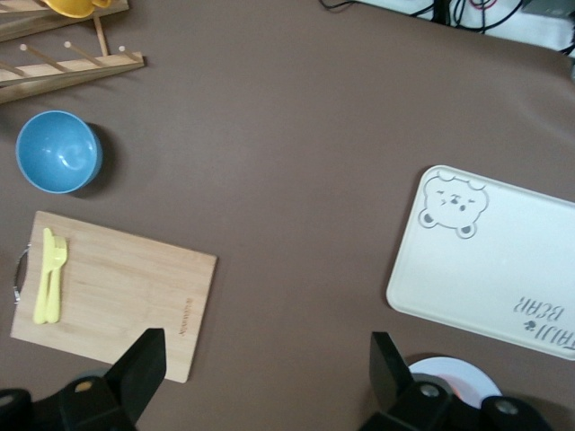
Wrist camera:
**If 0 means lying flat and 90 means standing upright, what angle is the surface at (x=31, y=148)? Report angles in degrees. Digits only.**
48

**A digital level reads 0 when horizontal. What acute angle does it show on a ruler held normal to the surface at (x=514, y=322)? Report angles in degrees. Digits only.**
90

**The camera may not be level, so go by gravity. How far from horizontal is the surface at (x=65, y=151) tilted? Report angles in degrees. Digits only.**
11

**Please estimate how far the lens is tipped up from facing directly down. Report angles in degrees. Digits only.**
3

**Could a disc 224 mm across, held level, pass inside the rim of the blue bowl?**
nope

